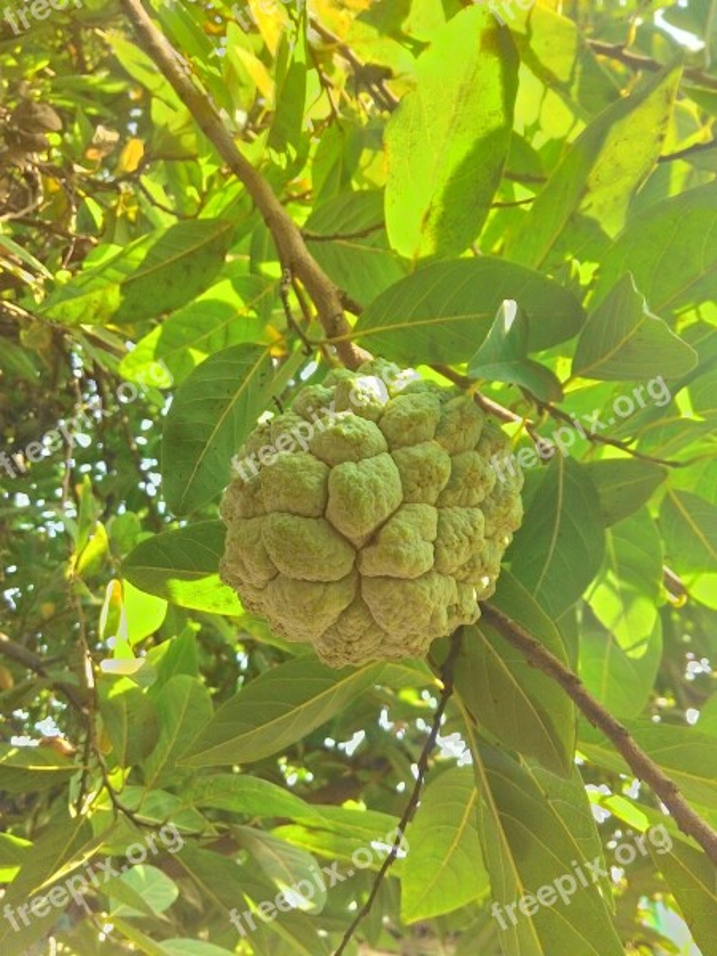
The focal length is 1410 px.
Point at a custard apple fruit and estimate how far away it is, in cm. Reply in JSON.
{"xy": [370, 513], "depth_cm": 38.0}
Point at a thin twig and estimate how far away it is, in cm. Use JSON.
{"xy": [416, 787], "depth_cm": 47.5}
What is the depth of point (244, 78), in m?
0.572
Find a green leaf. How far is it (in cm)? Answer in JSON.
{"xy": [464, 311], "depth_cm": 44.5}
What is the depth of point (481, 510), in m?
0.408
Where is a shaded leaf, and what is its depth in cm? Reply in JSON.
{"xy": [599, 176], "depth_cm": 45.5}
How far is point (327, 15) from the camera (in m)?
0.585
